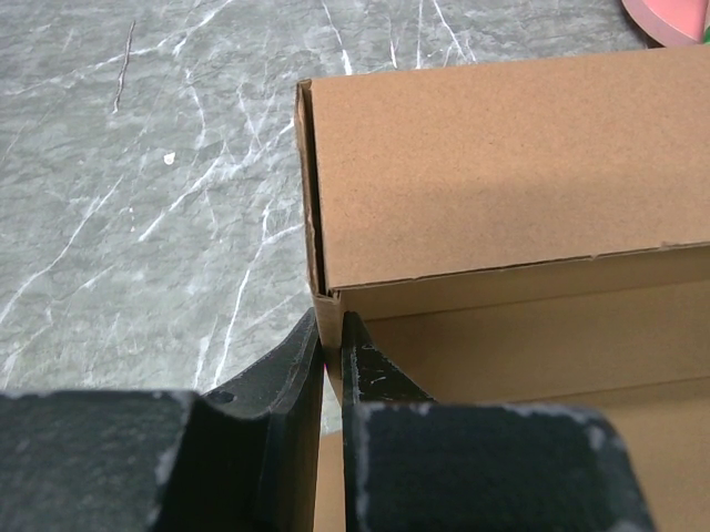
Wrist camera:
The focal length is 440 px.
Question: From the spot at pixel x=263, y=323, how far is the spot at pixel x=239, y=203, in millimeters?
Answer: 90 mm

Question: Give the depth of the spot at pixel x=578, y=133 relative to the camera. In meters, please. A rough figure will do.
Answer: 0.11 m

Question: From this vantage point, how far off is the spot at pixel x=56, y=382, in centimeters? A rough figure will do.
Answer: 25 cm

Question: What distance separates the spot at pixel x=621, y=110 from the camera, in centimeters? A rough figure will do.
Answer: 11 cm

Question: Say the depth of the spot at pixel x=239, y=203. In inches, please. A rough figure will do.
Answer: 12 in

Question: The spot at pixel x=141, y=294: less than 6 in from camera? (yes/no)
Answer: No

